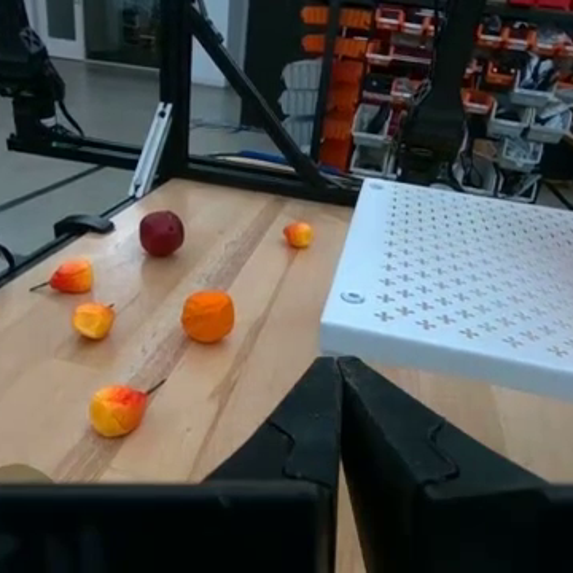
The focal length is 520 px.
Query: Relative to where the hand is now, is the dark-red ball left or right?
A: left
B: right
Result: A: left
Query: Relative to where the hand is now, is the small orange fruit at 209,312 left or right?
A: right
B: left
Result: B: left
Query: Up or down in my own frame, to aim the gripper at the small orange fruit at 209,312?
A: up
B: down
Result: B: down
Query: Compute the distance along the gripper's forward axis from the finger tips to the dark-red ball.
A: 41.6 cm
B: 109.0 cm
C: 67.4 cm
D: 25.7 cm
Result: A: 41.6 cm
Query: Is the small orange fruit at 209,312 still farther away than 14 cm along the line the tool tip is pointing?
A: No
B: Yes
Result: B: Yes
